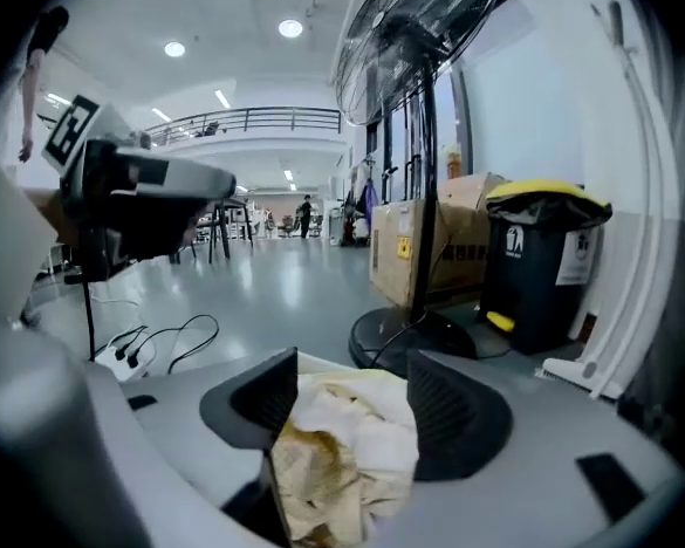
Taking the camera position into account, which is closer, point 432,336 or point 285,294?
point 432,336

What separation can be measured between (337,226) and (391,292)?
271.0cm

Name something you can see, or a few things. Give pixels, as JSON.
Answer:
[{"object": "clothes", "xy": [342, 453]}]

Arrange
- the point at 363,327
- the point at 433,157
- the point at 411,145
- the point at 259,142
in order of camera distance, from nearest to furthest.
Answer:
the point at 433,157 < the point at 363,327 < the point at 411,145 < the point at 259,142

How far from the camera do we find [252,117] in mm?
3588

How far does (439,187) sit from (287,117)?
16.937 ft

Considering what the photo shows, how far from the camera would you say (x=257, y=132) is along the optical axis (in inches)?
145.37

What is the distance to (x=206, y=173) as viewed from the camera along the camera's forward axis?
0.373 feet

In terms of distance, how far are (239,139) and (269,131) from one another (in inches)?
33.88

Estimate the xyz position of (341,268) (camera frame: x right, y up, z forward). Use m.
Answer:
(-0.011, 0.047, 1.580)

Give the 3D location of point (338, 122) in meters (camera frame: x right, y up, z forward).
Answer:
(-0.147, 4.279, 4.063)

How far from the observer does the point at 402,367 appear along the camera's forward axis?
0.395 meters

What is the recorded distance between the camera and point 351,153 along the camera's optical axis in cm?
369.6

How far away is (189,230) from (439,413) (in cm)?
23.9

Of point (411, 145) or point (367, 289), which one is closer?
point (367, 289)

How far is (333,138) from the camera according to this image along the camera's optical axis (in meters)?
4.158

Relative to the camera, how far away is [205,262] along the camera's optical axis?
66.32 inches

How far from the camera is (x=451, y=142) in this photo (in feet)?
4.278
